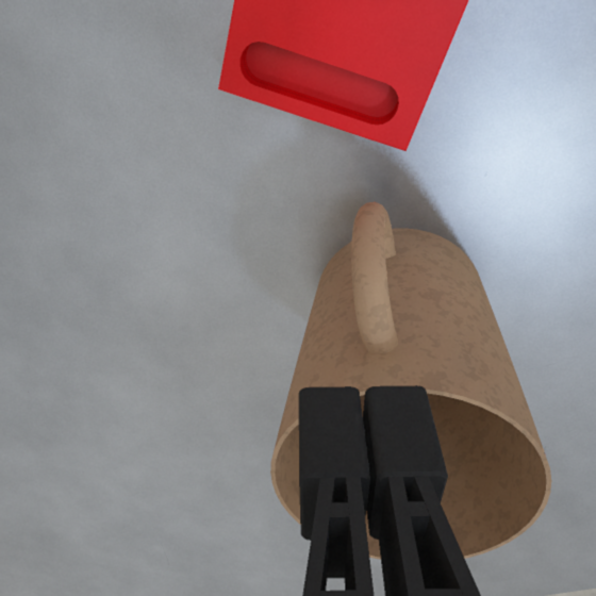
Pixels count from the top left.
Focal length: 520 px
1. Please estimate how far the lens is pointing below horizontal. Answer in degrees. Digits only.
55
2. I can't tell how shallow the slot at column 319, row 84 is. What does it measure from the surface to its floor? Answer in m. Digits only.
0.010
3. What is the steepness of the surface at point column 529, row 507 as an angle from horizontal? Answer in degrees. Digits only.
88
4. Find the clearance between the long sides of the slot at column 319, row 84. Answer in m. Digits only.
0.014
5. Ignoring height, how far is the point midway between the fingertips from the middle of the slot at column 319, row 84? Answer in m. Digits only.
0.038
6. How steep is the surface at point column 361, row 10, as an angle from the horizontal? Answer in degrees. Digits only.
0
